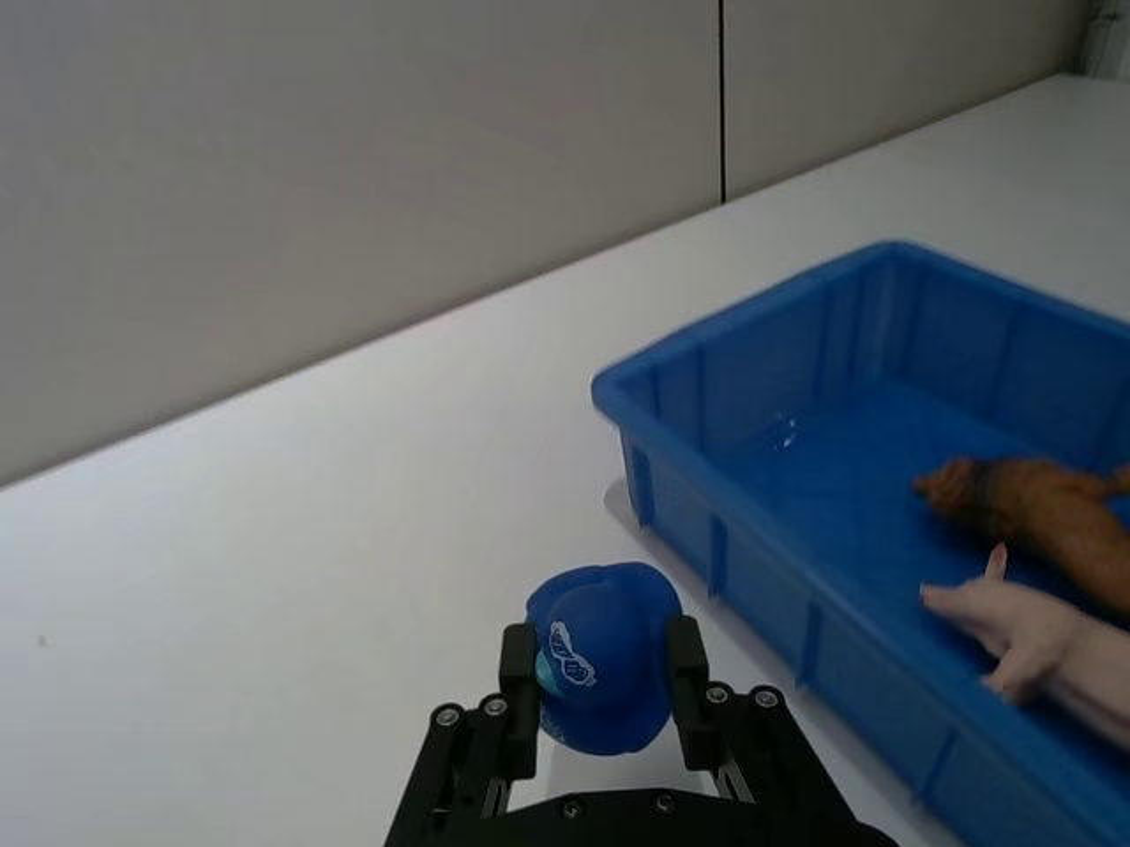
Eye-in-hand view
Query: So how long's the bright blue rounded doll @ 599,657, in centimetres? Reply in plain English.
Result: The estimated length of the bright blue rounded doll @ 599,657 is 4.5cm.
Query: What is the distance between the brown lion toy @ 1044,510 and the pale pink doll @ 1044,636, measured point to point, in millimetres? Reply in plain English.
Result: The distance of the brown lion toy @ 1044,510 from the pale pink doll @ 1044,636 is about 50mm.
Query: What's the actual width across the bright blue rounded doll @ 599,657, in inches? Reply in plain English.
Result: The breadth of the bright blue rounded doll @ 599,657 is about 1.2in.
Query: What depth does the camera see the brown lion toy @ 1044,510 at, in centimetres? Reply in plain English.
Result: Measured from the camera, the brown lion toy @ 1044,510 is 23.5cm away.
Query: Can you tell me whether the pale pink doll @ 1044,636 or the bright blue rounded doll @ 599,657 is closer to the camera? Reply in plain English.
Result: Between the bright blue rounded doll @ 599,657 and the pale pink doll @ 1044,636, the nearer to the camera turns out to be the bright blue rounded doll.
